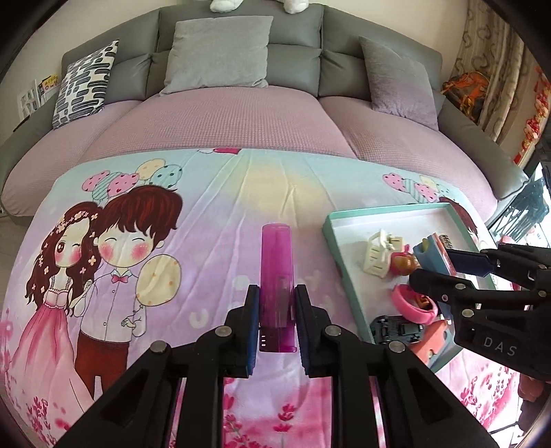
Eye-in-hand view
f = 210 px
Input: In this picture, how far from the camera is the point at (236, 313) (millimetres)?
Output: 90 millimetres
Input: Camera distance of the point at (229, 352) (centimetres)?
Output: 6.8 centimetres
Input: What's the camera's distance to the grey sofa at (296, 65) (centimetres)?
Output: 67.1 centimetres
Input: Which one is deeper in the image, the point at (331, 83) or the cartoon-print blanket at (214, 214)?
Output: The point at (331, 83)
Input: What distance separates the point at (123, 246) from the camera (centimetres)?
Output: 22.7 centimetres
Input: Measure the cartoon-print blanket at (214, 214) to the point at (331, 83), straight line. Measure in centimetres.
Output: 85.6 centimetres
